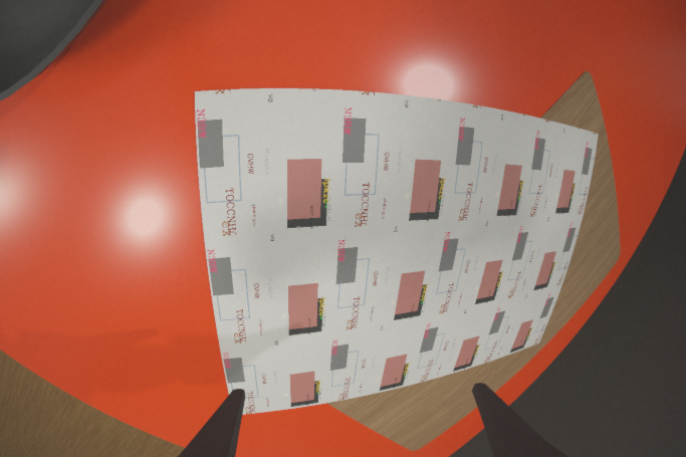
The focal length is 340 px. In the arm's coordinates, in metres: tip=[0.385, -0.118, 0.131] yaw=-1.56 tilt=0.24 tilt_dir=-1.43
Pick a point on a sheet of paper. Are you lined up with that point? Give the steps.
Sheet of paper: at (379, 236)
Where the gripper would land: (319, 298)
Offset right in the image ≈ 0.033 m
Offset up in the image ≈ 0.036 m
Image right, in the arm's axes = (cos(yaw), sin(yaw)) = (cos(-1.56), sin(-1.56)) = (0.011, -1.000)
Image up, in the arm's axes = (-sin(yaw), cos(yaw)) = (1.000, 0.011)
Move = offset right * image right + offset up * image up = 0.033 * (0.011, -1.000) + 0.036 * (1.000, 0.011) = (0.036, -0.033) m
Goal = tip + move = (0.385, -0.118) + (0.036, -0.033) = (0.421, -0.151) m
Length of the move = sqrt(0.036^2 + (-0.033)^2) = 0.049 m
Lined up (within 0.02 m)? 0.049 >= 0.02, so no
